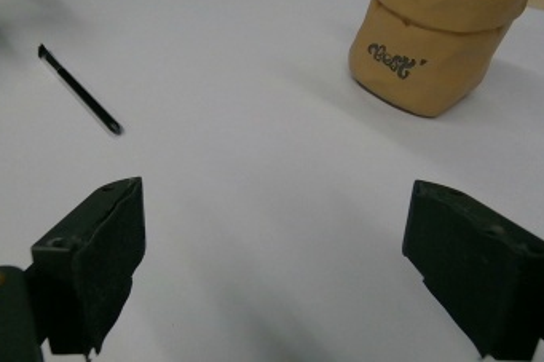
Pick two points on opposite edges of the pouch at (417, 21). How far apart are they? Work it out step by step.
Physical span ~ 7.3 cm
Opposite edges: (370, 1), (491, 54)
Apparent span = sqrt((491 - 370)**2 + (54 - 1)**2) = 132 px
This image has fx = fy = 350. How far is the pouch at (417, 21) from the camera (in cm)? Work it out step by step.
Depth = focal length * physical span / apparent span = 350 * 7.3 / 132 = 19.4 cm
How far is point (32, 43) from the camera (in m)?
0.336
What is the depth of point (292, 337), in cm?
14.2
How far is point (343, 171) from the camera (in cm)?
19.5
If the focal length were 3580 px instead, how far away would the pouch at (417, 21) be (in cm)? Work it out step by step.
Depth = focal length * physical span / apparent span = 3580 * 7.3 / 132 = 198.0 cm
